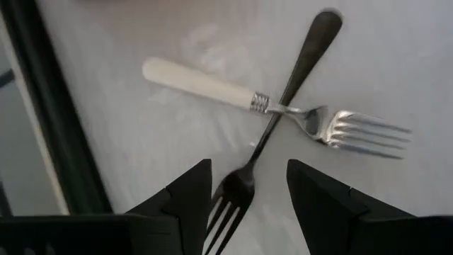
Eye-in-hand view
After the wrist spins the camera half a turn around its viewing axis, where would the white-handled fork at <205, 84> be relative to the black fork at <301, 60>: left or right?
Right.
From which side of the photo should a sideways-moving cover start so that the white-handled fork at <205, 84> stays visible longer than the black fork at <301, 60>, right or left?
Right.
